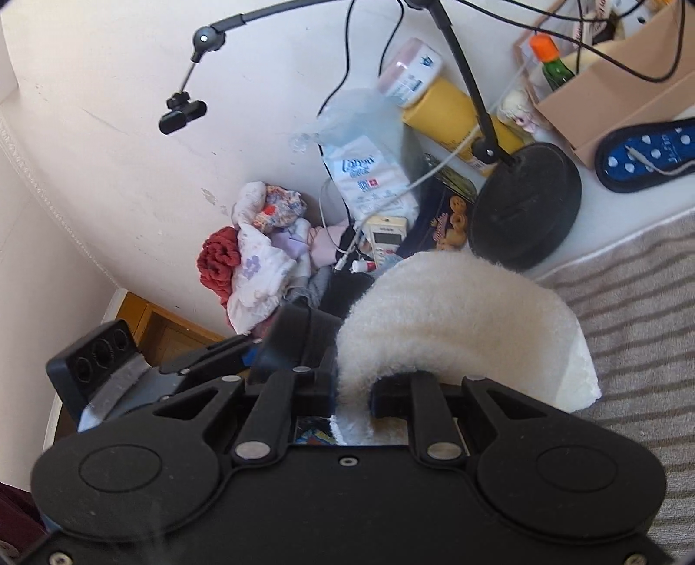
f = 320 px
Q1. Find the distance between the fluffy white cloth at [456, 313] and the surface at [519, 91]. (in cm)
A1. 30.6

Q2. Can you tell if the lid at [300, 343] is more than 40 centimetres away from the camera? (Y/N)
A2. N

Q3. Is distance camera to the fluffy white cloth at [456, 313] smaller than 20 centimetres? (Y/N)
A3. Y

